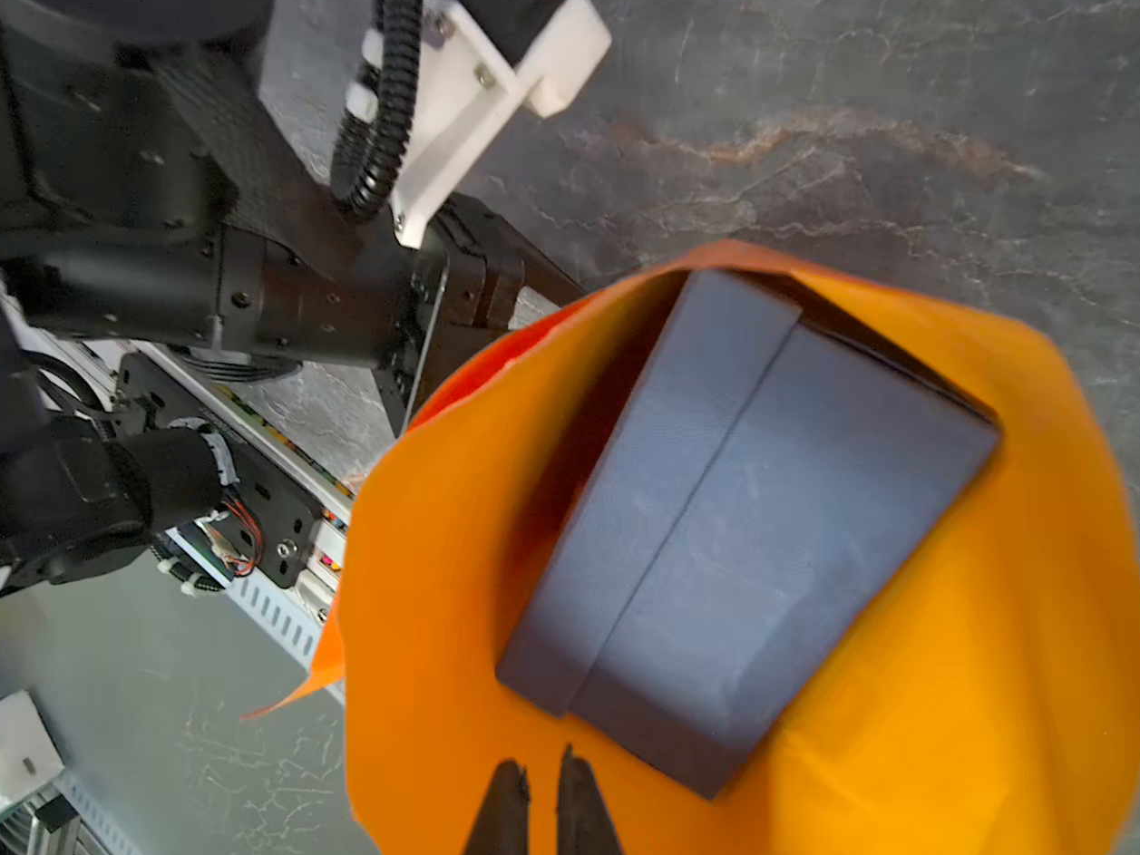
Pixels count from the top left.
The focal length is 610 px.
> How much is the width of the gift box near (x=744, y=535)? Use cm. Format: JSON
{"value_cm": 7.1}
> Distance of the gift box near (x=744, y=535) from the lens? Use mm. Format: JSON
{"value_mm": 148}
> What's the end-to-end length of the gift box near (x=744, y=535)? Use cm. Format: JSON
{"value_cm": 11.7}
